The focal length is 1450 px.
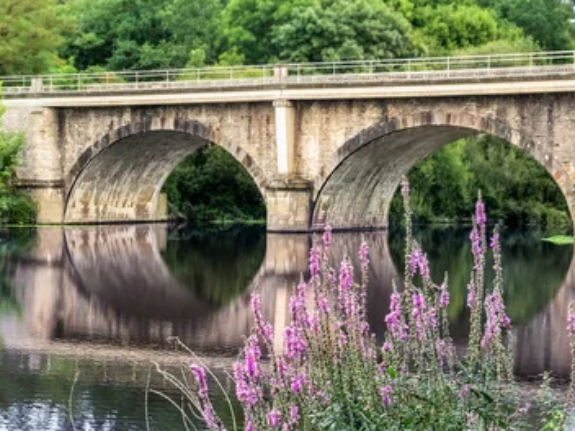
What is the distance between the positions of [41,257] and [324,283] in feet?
99.5

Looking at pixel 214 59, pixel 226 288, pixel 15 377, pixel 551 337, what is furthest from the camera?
pixel 214 59

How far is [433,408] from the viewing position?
30.7 feet

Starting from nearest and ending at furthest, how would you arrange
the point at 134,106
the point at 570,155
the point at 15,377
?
the point at 15,377, the point at 570,155, the point at 134,106

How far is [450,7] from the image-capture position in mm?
74590

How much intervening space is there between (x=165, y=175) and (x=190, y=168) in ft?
8.89

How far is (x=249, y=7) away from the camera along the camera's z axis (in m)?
69.0

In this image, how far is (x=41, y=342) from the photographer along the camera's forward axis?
22.9 metres

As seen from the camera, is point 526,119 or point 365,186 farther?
point 365,186

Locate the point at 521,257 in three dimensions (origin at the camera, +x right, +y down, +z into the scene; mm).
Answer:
(6707, 1192, 41944)

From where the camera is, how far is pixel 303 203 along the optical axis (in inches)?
1870

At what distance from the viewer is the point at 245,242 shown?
4871 cm

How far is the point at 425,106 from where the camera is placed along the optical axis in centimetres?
4416

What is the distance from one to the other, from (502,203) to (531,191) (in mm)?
1255

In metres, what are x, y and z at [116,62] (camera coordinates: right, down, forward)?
(-8.47, -7.58, 71.87)

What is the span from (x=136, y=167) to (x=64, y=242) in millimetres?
10602

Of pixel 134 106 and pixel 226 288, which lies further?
pixel 134 106

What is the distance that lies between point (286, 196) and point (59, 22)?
1855cm

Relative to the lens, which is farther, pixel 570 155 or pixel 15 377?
pixel 570 155

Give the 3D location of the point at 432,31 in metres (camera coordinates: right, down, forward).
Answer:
(7.21, -9.17, 72.81)

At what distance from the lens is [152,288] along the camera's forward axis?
1279 inches

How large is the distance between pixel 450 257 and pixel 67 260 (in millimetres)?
11371

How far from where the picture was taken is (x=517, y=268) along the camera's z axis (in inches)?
1495
